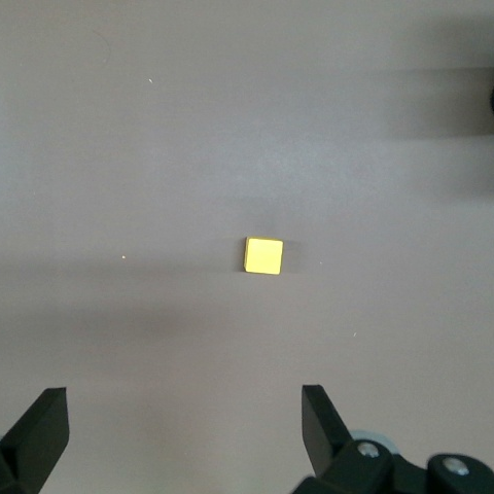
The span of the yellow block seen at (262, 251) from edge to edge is 5 centimetres.
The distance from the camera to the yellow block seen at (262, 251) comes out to 58 centimetres.
